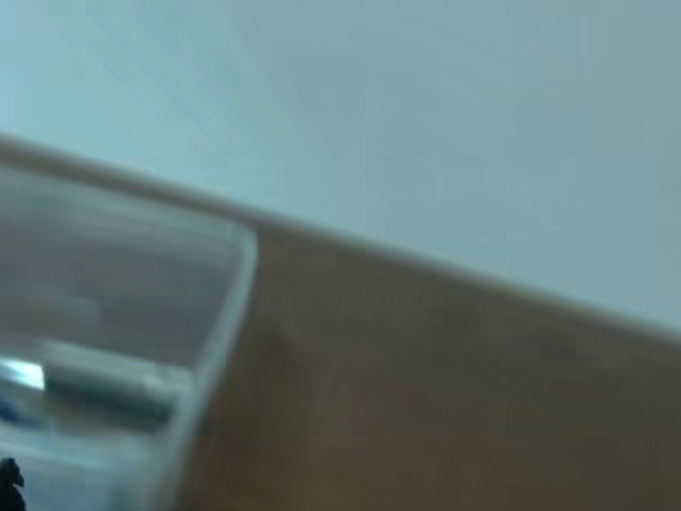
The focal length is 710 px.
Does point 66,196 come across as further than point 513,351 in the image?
No

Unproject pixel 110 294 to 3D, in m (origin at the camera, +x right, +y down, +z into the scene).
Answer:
(-0.129, 0.022, 0.402)

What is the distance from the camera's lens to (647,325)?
602 millimetres

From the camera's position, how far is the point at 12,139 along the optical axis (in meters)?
0.660

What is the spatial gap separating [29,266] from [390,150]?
0.298 meters

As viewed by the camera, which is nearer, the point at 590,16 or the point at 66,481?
the point at 66,481

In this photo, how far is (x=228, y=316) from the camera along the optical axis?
0.987 feet

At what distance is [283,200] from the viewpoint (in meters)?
0.623

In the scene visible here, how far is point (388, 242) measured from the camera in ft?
2.026

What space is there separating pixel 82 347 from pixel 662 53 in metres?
0.444

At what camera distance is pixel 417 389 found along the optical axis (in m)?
0.455

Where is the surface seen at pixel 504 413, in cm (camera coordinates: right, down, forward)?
(10.6, 10.1, 45.3)

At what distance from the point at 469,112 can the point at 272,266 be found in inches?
7.72

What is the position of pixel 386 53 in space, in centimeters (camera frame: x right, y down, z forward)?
(3.6, -15.6, 55.2)

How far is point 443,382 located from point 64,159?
409 mm

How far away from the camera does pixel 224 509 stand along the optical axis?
335mm

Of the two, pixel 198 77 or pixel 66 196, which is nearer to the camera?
pixel 66 196

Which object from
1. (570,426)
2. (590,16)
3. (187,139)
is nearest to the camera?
(570,426)

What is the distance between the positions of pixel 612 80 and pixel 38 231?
16.01 inches

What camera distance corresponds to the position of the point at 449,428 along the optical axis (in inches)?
16.80

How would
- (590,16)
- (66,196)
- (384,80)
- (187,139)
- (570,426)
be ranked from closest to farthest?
1. (66,196)
2. (570,426)
3. (590,16)
4. (384,80)
5. (187,139)

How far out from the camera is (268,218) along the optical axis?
2.075 feet

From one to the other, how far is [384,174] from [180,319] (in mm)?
252
